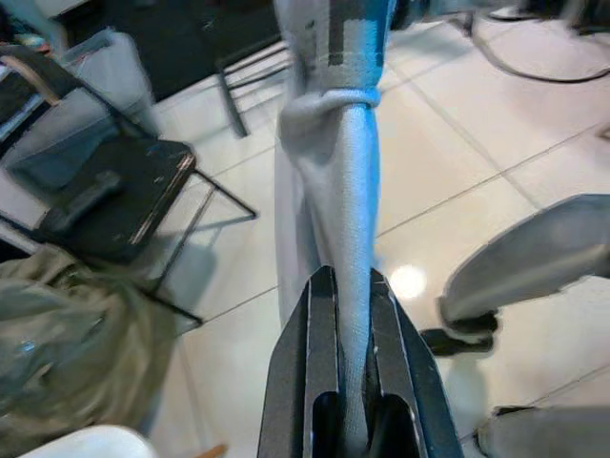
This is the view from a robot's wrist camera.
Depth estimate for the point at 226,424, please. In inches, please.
38.9
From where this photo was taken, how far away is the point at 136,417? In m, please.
0.966
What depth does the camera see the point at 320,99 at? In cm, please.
9.2
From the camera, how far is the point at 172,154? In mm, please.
1072
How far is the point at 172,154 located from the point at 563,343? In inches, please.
43.6
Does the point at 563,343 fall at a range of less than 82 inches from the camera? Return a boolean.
True
